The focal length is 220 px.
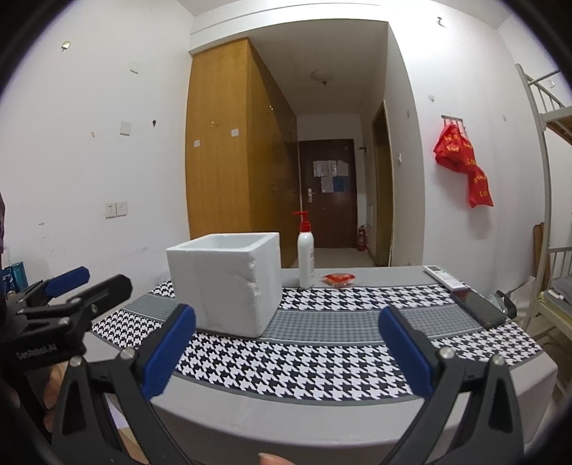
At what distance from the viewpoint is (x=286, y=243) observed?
2.900m

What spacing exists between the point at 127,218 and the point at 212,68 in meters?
1.503

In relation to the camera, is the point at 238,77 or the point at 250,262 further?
the point at 238,77

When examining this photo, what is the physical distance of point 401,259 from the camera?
1.821 meters

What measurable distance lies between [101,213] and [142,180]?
406 millimetres

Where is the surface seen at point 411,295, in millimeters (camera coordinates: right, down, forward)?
(305, 128, 463)

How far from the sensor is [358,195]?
381.0 cm

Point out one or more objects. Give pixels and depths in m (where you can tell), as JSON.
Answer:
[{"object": "pump bottle", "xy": [306, 257], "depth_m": 0.549}, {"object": "phone", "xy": [479, 307]}, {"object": "remote", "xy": [443, 277], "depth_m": 0.489}]

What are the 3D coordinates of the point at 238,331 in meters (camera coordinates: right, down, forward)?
(-0.086, 0.158, 0.362)

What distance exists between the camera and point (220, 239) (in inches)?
19.95

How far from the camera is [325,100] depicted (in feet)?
9.727

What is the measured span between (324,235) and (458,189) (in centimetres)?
297.9

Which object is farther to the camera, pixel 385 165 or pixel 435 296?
pixel 385 165

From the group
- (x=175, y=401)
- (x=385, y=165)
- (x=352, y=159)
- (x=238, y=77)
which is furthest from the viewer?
(x=352, y=159)

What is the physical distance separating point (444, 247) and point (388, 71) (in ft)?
5.469

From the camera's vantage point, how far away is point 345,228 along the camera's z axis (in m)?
3.975

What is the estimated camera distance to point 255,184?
68.35 inches

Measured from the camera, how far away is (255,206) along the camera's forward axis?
5.762 ft
